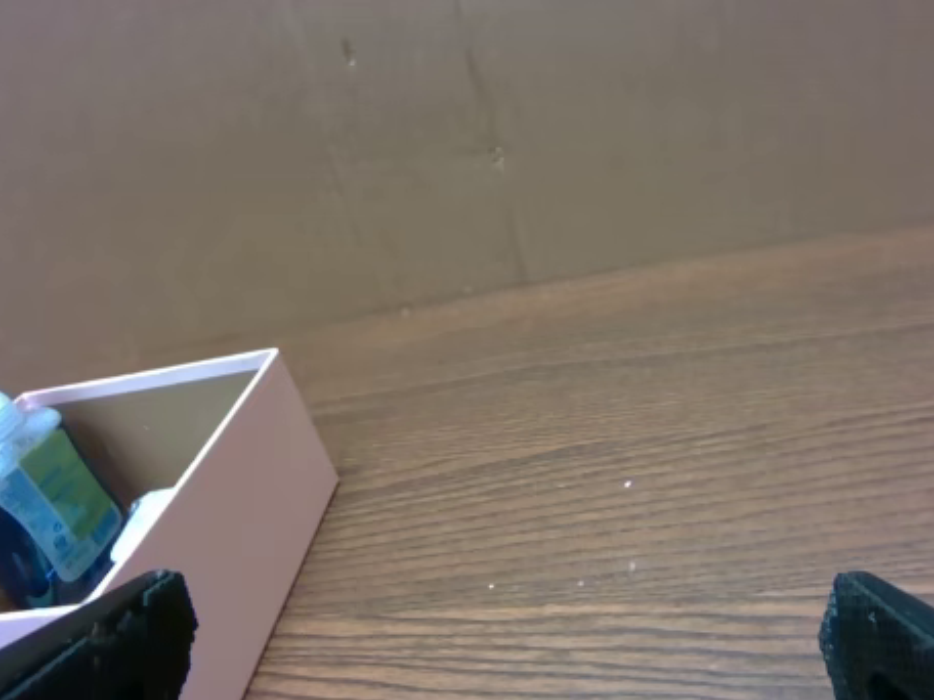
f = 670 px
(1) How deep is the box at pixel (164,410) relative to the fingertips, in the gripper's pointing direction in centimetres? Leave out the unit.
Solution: 29.5
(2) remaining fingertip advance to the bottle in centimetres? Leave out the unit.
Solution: 22.5
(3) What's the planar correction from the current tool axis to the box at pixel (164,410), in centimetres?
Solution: left: 21.2, down: 12.8
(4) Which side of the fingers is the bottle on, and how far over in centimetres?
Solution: left: 26.5
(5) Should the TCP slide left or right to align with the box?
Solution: left
